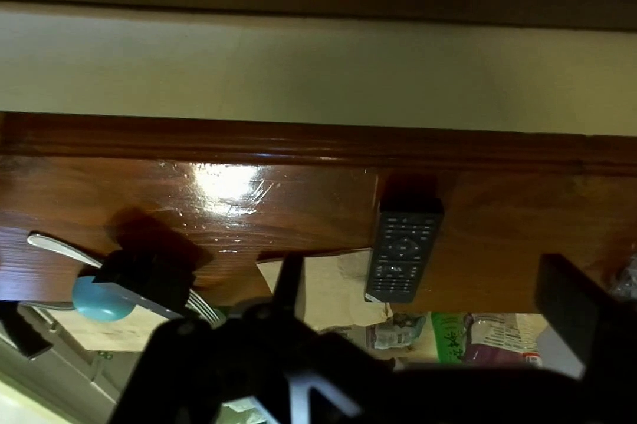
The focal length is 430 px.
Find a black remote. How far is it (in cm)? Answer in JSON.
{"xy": [409, 218], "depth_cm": 36.3}
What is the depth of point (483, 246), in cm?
44.0
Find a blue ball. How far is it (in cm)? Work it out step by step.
Pixel: (99, 304)
Edges: (73, 286), (122, 318)
Apparent size = √((122 - 73)² + (318 - 286)²) = 59 px
Real size ≈ 6.0 cm
Distance = focal length × real size / apparent size = 430 × 6.0 / 59 = 43.7 cm
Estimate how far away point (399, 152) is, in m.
0.352
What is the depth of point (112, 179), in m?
0.364
